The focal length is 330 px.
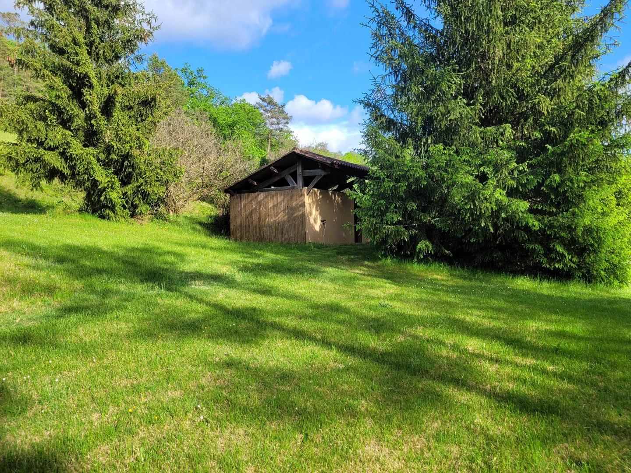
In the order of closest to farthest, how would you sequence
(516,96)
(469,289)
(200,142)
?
1. (469,289)
2. (516,96)
3. (200,142)

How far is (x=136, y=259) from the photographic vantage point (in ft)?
27.1

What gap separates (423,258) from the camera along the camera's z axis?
11398 millimetres

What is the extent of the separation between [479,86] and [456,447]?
11100mm

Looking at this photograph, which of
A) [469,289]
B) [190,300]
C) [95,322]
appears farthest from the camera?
[469,289]

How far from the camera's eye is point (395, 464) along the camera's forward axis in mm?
2043

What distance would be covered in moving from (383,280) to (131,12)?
58.4ft

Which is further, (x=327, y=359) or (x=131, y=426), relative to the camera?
(x=327, y=359)

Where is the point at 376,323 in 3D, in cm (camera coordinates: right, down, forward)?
(88, 127, 483)

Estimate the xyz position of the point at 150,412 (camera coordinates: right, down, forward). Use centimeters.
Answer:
(-127, 136, 256)

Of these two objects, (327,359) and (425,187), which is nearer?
(327,359)

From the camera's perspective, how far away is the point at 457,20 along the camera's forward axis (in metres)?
10.1

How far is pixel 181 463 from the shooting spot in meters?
2.04

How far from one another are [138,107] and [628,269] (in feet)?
65.9

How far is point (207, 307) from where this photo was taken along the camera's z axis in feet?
18.0

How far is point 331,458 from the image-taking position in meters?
2.08

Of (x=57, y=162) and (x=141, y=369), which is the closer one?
(x=141, y=369)

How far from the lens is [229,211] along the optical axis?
20516mm

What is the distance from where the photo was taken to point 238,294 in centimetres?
638

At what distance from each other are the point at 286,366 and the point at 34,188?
58.9 feet

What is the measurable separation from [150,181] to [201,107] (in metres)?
25.1

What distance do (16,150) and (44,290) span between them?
11.5 m

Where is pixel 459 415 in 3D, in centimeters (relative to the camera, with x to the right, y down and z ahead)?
(110, 137, 253)
